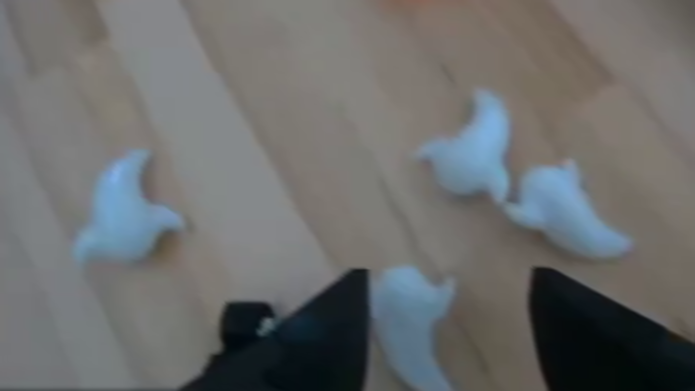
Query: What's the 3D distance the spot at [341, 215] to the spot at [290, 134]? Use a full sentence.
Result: The segment joining the spot at [341, 215] and the spot at [290, 134] has a length of 3.0 cm.
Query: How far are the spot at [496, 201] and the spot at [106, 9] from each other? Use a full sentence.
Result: The spot at [496, 201] and the spot at [106, 9] are 14.2 cm apart.
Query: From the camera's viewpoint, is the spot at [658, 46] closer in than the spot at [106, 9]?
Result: Yes.
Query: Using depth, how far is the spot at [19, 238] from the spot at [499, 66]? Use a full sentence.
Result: Between the spot at [19, 238] and the spot at [499, 66], the distance is 15.0 cm.
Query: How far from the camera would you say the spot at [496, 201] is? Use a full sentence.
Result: The camera sees the spot at [496, 201] at a depth of 12.9 cm.
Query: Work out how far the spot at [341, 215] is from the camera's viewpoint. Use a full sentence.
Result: Measured from the camera, the spot at [341, 215] is 14.3 cm away.
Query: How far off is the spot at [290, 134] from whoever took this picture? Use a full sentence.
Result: Looking through the camera, the spot at [290, 134] is about 15.2 cm away.
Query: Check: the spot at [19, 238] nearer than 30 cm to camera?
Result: Yes.
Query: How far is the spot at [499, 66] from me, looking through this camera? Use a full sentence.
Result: The distance from the camera to the spot at [499, 66] is 14.8 cm.
